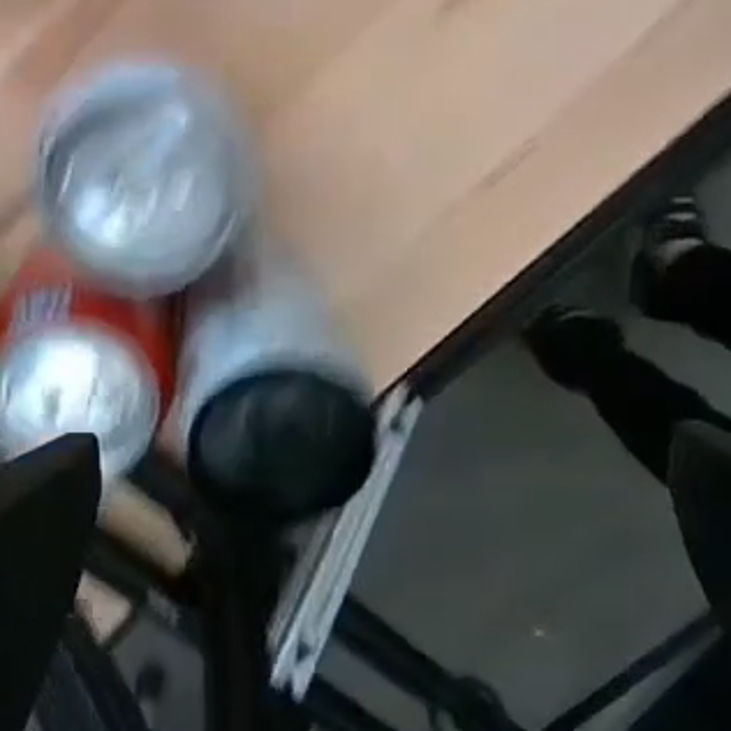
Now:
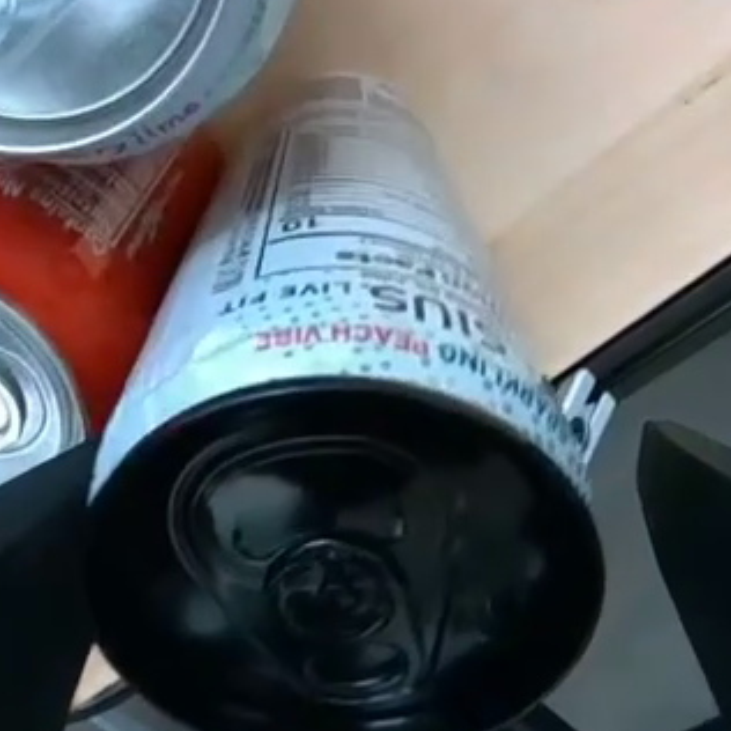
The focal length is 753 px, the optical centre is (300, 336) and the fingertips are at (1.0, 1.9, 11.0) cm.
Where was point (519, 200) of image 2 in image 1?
[356, 277]
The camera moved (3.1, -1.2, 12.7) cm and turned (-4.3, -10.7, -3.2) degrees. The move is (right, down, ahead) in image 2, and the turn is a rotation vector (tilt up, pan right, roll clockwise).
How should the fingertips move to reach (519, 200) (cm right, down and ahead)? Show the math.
In image 1: (356, 277)
Lens distortion: small
With the camera's turn undone = (356, 277) rotated by (4.3, 10.7, 3.2) degrees = (507, 224)
Disparity in y = 224 - 200 = 24 px
Pixels from centre = 224 - 336 = -112 px
Depth = (focal length * move down - pixels from centre * move ahead) / disparity = (753 * (-1.2) - (-112) * 12.7) / 24 = (-903.6 - (-1422.4)) / 24 = 518.8 / 24 = 21.6 cm
Right of the camera = (x - centre x) * depth / focal length = (519 - 300) * 21.6 / 753 = 6.3 cm
Down from the camera = (y - centre y) * depth / focal length = (200 - 336) * 21.6 / 753 = -3.9 cm
Offset = (right, down, depth) - fingertips = (6.3, -3.9, 21.6) - (1.0, 1.9, 11.0) = (5.3, -5.8, 10.6) cm
Is that point where the fingertips would close? no
